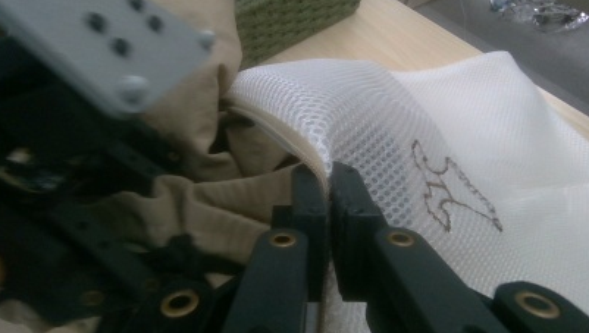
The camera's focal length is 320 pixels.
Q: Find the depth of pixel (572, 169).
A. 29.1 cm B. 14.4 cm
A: A
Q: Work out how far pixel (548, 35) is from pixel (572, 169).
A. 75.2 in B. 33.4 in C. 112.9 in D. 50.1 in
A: A
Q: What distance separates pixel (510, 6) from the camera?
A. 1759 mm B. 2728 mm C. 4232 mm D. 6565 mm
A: A
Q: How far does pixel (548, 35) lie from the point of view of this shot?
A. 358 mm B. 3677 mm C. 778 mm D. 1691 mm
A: D
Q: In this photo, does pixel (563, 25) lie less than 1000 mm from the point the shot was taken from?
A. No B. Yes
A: A
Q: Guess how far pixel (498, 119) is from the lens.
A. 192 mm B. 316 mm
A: B
